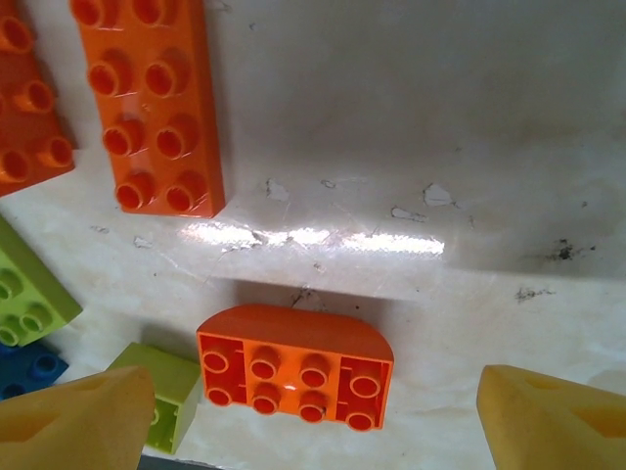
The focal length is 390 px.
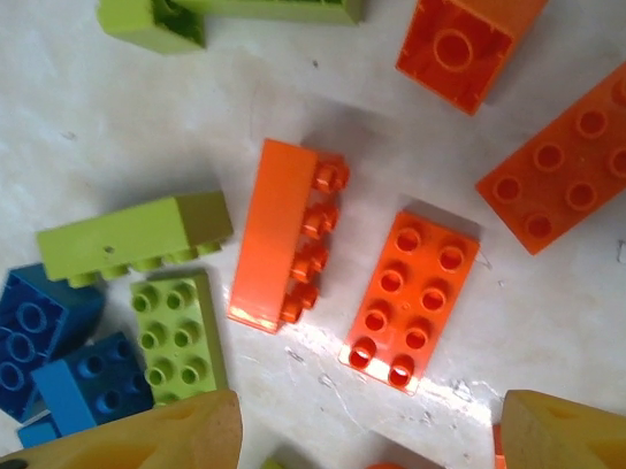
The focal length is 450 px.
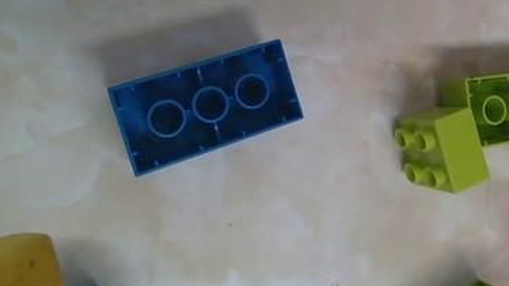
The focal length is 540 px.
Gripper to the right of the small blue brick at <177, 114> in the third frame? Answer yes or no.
yes
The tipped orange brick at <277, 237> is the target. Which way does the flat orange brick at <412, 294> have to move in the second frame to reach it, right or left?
left
